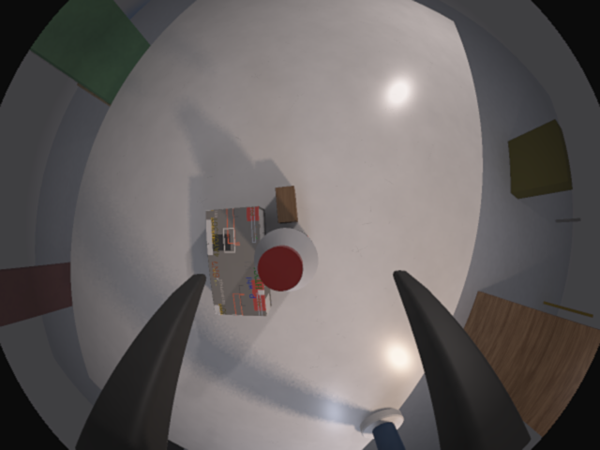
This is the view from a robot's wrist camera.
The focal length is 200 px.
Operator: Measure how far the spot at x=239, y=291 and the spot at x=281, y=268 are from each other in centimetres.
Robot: 12 cm.
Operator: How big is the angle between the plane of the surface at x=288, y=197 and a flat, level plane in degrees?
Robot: 0 deg.
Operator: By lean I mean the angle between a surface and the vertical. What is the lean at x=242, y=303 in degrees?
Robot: 90 deg.
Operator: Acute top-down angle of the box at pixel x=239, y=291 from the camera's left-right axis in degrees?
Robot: 87 deg.
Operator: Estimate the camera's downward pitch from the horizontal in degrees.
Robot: 88 deg.
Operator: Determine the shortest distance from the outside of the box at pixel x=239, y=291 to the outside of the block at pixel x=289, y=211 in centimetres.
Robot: 2 cm.
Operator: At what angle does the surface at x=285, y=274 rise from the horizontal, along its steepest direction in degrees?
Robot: 0 deg.
